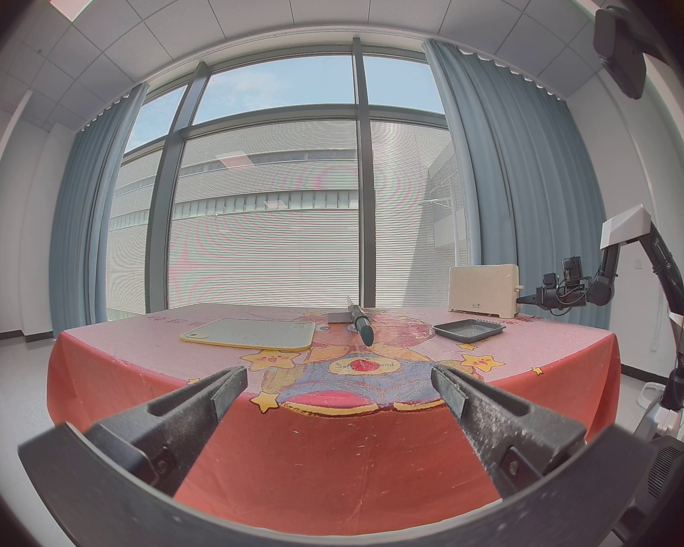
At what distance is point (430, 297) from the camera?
1.073 meters

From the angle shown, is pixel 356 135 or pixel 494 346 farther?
pixel 356 135

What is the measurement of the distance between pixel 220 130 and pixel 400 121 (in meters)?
1.297

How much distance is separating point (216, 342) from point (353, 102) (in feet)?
5.184

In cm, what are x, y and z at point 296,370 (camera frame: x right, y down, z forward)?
(-5.7, 12.3, 23.2)

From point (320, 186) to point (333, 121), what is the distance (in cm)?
51.3

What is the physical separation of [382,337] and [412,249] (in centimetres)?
80.3

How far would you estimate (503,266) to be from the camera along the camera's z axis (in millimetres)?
497

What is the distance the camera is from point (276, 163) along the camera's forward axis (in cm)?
110.5

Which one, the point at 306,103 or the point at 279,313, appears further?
the point at 306,103

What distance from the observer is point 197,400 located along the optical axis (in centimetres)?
5.5

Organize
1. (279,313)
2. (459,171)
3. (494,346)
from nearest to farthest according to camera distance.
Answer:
(494,346) < (279,313) < (459,171)

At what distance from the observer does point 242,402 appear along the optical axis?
0.507 ft

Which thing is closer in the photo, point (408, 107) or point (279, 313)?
point (279, 313)

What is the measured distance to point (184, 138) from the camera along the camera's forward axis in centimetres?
111.0

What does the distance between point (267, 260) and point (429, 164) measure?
3.753 feet

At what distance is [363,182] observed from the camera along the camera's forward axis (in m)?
1.030

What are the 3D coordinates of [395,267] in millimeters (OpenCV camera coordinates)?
(291, -33, 1064)

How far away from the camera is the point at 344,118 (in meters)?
1.116

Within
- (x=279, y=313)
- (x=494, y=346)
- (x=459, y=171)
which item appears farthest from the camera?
(x=459, y=171)

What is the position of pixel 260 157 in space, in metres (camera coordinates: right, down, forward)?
(-0.525, -0.761, 1.115)

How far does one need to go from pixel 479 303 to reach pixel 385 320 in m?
0.318

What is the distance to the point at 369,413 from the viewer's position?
0.519ft
